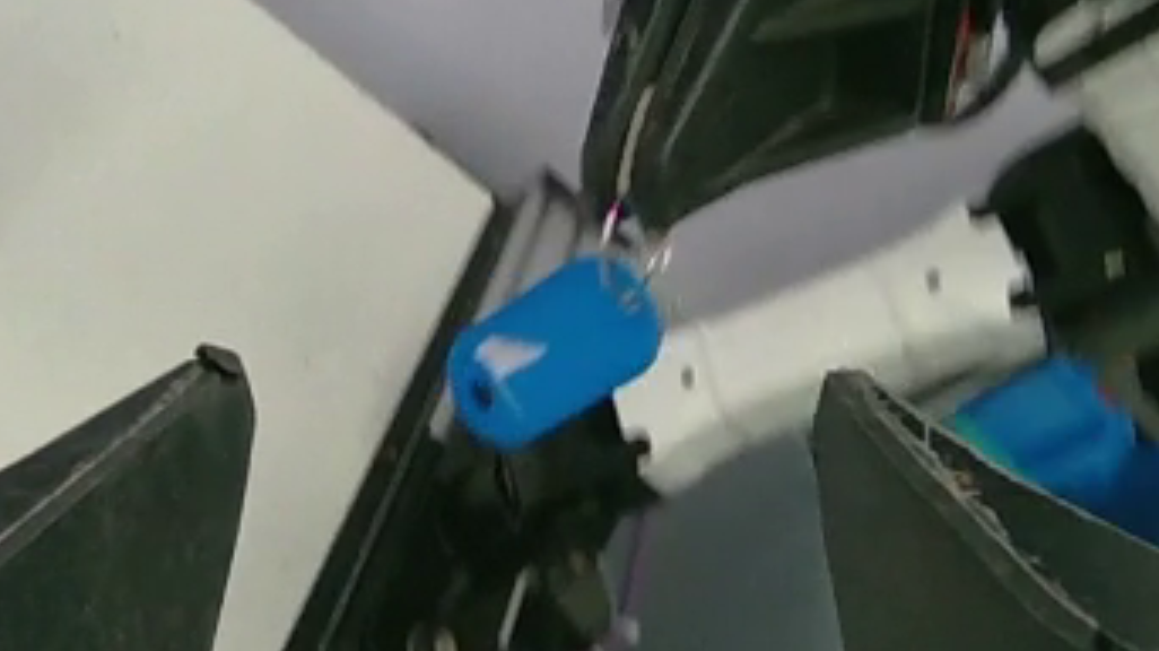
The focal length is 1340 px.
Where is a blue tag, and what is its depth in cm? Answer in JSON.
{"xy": [581, 333], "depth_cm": 21.4}
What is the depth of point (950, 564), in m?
0.093
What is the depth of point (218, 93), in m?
0.790
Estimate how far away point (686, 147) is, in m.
0.198
